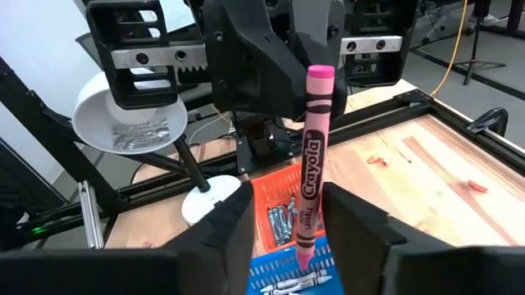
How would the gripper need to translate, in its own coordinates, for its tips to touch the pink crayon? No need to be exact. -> Your fingertips get to the pink crayon if you move the hand 1 centimeter right, 5 centimeters up and 1 centimeter back.
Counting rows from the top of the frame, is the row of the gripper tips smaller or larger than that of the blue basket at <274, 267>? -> The row number is smaller for the gripper tips.
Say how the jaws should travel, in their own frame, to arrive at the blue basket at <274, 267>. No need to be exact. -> To land the fingertips on the blue basket at <274, 267>, translate the gripper 0 centimeters left, 22 centimeters down and 18 centimeters forward.
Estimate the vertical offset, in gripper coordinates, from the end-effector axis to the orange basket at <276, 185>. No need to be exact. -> The up/down offset of the orange basket at <276, 185> from the tool axis, in the tool frame, is 18 centimeters down.
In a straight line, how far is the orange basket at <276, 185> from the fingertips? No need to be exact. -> The orange basket at <276, 185> is located 37 centimeters from the end effector's fingertips.
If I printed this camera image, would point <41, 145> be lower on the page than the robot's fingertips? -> No.
